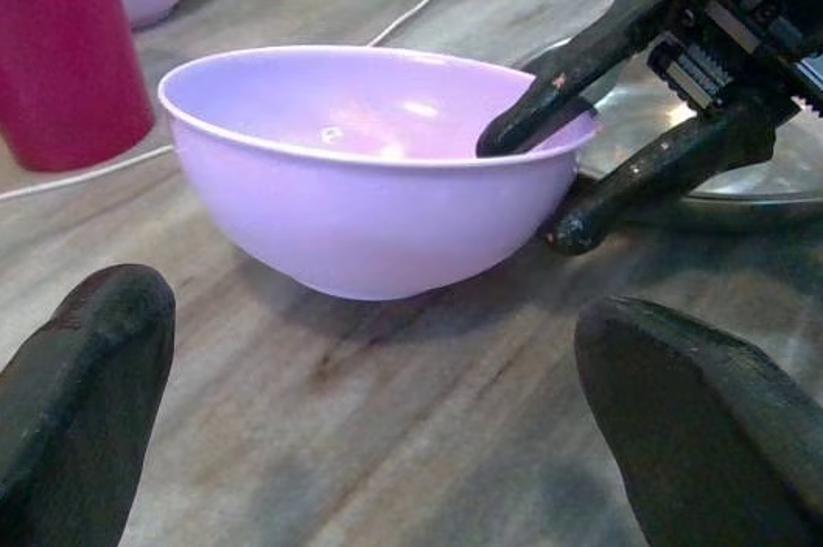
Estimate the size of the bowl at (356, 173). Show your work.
Physical size ≈ 12.0 cm
Edge pixels: (185, 173), (573, 173)
Size in pixels = 573 - 185 = 388 px
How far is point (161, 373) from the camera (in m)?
0.10
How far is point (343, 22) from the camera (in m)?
0.46
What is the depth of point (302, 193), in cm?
17.3
